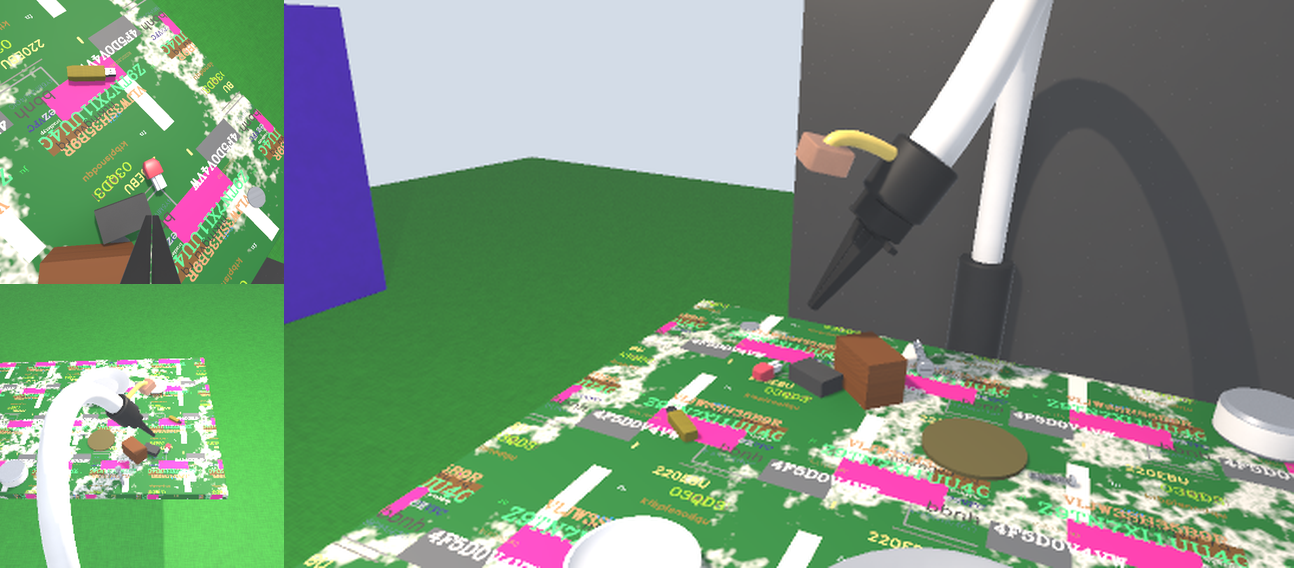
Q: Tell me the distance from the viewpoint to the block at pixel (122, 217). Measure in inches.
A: 8.0
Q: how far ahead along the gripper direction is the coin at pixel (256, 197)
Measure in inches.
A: 4.2
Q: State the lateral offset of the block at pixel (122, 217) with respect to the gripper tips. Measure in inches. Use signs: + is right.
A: -1.1
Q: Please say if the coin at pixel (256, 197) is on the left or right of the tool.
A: right
